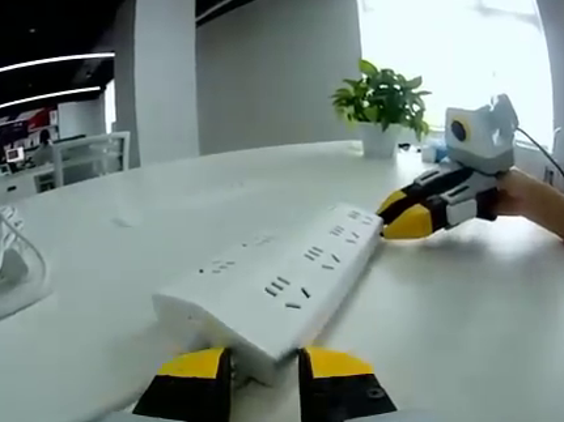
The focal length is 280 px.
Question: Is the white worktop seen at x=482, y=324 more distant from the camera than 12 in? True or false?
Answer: false

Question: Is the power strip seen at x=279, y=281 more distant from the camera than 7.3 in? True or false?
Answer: false

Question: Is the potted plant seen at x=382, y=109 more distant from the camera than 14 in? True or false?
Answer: true

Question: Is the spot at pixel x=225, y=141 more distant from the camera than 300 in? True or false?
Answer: false

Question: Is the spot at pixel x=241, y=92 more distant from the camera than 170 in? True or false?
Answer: false

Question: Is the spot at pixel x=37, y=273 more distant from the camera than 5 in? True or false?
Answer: true

